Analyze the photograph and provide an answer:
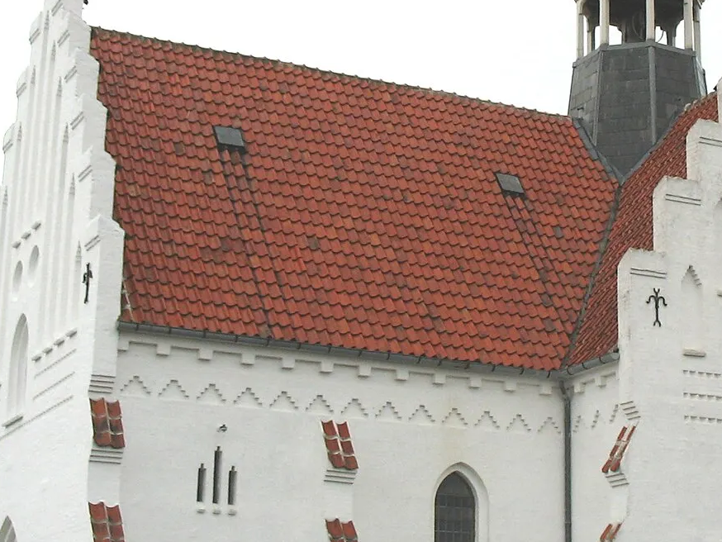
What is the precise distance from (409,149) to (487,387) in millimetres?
5335

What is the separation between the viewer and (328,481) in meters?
23.3

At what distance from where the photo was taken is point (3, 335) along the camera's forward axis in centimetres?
2765

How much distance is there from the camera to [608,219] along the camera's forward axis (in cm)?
2899

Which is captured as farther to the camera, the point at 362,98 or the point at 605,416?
the point at 362,98

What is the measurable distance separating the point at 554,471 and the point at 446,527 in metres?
2.07

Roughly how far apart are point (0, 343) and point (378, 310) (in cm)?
705

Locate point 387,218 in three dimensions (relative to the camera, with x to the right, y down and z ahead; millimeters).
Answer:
(447, -898, 26754)

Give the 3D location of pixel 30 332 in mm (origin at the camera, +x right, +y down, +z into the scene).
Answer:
(-5312, 969, 26216)

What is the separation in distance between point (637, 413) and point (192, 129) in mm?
8841

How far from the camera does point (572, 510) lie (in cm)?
2519

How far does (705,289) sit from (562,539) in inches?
182

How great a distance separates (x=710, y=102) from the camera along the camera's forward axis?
89.2ft

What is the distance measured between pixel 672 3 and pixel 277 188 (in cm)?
1042

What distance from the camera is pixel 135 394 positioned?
22.9 meters

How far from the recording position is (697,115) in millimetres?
28203

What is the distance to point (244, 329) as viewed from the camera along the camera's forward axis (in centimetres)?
2354

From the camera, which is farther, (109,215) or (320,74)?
(320,74)

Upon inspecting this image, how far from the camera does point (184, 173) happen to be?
25550 mm

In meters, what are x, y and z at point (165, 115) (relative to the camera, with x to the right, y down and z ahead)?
(-3.24, -2.61, 26.50)
